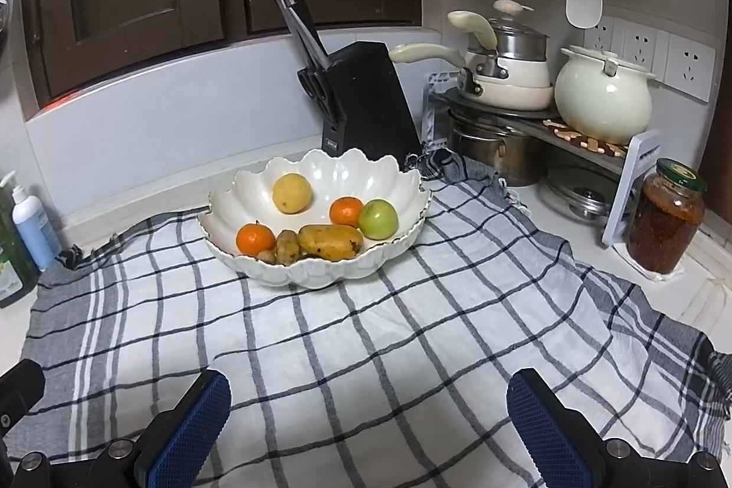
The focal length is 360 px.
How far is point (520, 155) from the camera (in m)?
0.55
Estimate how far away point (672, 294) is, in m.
0.36
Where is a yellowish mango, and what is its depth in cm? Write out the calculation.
Position in the image: (331, 242)
Edge pixels: (298, 244), (363, 241)
Apparent span = √((363 - 298)² + (244 - 241)²) = 65 px
Real span ≈ 7.4 cm
Distance = focal length × real span / apparent span = 360 × 7.4 / 65 = 41.0 cm
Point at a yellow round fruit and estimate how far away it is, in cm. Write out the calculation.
Position in the image: (291, 192)
Edge pixels: (292, 172), (292, 214)
Apparent span = 214 - 172 = 42 px
Real span ≈ 5.9 cm
Distance = focal length × real span / apparent span = 360 × 5.9 / 42 = 50.6 cm
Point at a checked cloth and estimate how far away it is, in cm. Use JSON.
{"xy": [363, 365], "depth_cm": 31.9}
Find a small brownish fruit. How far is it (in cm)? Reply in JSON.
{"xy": [288, 245], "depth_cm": 40.9}
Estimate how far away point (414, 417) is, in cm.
27.7
